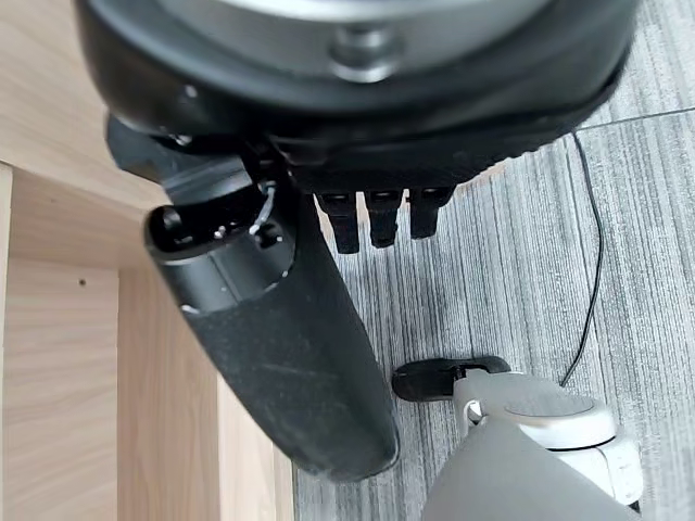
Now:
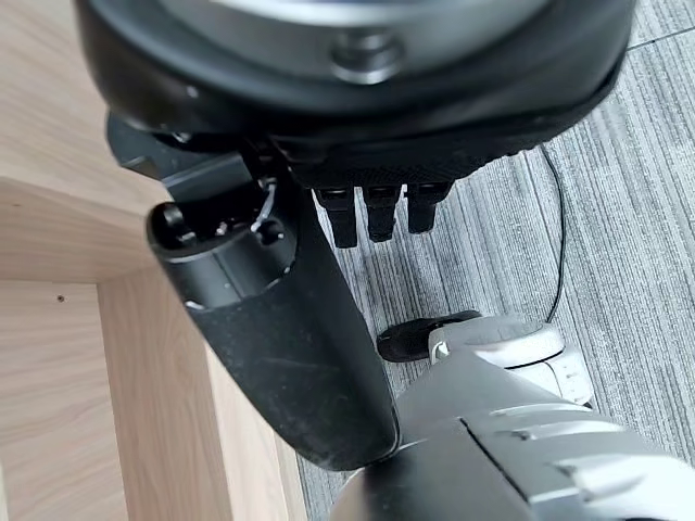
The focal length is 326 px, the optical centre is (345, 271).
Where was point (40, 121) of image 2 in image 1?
[92, 127]
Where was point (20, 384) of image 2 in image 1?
[30, 366]
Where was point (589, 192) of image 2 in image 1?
[639, 252]
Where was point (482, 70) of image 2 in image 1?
on the gripper
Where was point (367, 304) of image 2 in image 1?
[386, 330]
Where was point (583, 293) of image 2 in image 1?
[618, 358]
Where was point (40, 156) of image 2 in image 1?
[86, 161]
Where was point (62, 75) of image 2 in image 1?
hidden
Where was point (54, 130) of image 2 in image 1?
hidden
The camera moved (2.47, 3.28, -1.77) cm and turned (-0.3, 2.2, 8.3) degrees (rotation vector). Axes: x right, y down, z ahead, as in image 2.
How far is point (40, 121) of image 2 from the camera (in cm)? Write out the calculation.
Same point in image 1: (92, 127)
Lens distortion: small
Without the rotation = (92, 127) rotated by (0.3, -2.2, -8.3) degrees = (52, 161)
Disparity in y = 161 − 121 = 40 px
Pixels from centre = 161 − 271 = -110 px
Depth = (focal length × move down − pixels from centre × move ahead) / disparity = (326 × 3.28 − (-110) × (-1.77)) / 40 = (1069.28 − 194.7) / 40 = 874.58 / 40 = 21.9 cm
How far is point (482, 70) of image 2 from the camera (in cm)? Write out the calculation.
Same point in image 1: it moves with the camera, so can't triangulate
Depth ≈ 5.1 cm
